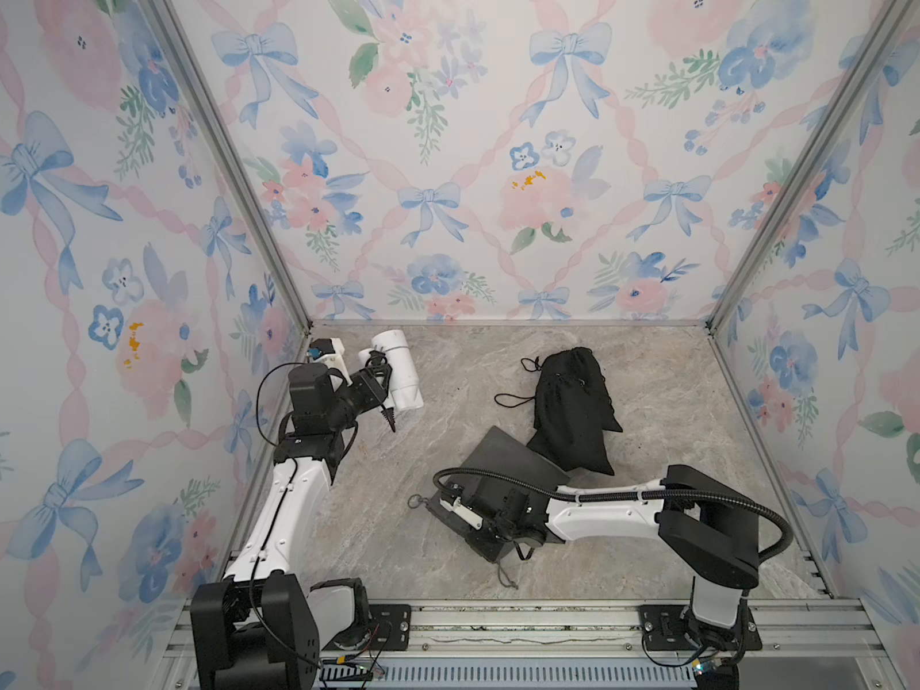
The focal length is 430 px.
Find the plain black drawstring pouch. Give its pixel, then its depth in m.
(585, 369), 1.026 m
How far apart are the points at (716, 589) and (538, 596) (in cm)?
37.5
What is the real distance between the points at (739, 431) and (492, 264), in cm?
72.3
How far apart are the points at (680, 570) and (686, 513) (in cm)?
38.7
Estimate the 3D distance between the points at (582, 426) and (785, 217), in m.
0.662
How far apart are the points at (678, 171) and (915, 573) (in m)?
0.834
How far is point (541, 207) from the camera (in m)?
0.998
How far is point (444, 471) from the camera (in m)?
0.660
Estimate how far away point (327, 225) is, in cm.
102.3
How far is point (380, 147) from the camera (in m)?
0.895
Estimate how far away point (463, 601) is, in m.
0.789
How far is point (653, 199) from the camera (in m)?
0.981
